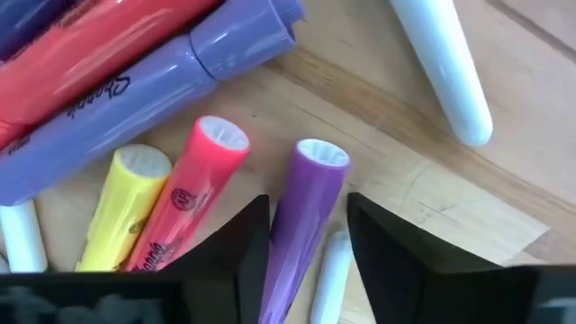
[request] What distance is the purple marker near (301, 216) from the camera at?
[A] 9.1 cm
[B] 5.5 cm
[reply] A
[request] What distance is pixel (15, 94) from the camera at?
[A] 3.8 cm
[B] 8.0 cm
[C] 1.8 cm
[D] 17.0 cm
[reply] B
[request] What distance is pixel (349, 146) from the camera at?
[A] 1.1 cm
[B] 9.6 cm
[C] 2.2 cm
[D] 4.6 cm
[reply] B
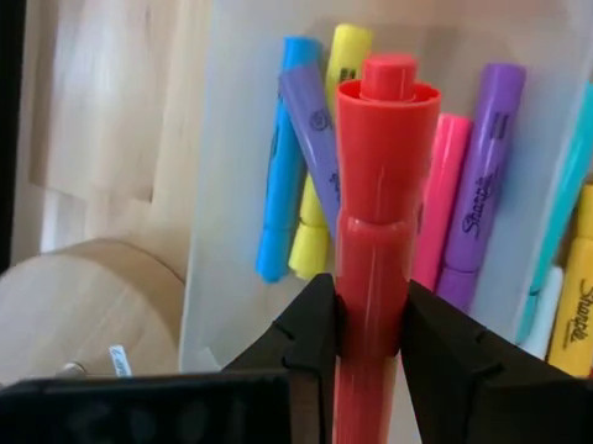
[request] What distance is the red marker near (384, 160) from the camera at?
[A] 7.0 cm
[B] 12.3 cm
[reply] A
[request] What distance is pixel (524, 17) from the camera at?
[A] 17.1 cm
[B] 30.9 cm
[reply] A
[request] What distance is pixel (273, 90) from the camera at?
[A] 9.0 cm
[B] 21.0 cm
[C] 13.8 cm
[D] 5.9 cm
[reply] B
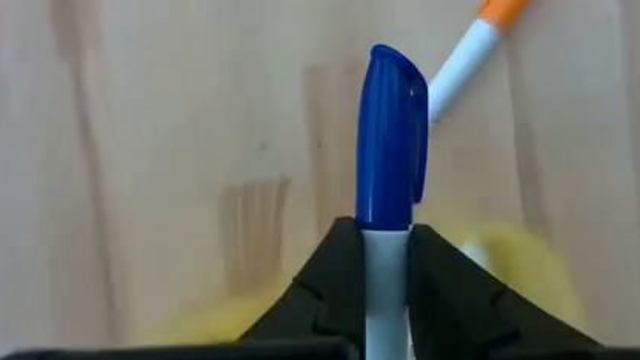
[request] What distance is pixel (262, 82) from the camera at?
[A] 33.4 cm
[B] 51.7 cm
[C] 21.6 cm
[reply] C
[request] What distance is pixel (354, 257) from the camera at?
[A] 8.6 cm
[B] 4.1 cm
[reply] A
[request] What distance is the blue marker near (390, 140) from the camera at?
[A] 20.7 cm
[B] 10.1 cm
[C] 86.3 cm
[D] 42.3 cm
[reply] B
